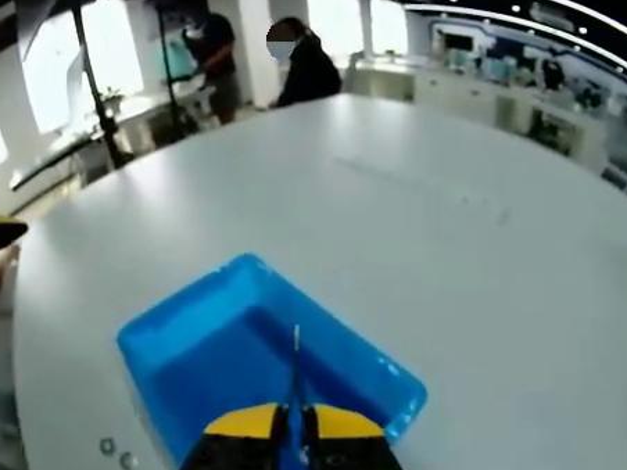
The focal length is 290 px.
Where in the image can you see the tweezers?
(296, 366)

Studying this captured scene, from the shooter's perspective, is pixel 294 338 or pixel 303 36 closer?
pixel 294 338

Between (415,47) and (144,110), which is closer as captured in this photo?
(144,110)

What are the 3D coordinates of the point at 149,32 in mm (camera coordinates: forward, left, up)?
(1368, 1027, 1371)

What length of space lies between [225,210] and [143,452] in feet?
1.03

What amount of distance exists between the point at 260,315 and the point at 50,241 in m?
0.45

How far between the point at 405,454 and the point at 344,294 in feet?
0.48

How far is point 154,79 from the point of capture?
3.13 m

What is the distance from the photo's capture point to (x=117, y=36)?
8.105 feet

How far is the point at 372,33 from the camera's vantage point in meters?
4.33

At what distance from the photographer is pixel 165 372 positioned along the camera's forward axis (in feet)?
0.63

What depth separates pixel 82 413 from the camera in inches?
5.98

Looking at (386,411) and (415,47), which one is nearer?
(386,411)

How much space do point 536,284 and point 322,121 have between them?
0.64 m

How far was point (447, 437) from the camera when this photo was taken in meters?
0.15

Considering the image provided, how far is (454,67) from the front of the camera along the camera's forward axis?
3811 mm

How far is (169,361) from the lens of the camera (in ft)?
0.64

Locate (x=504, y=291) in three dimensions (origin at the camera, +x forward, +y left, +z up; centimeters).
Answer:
(24.7, -19.2, -5.2)
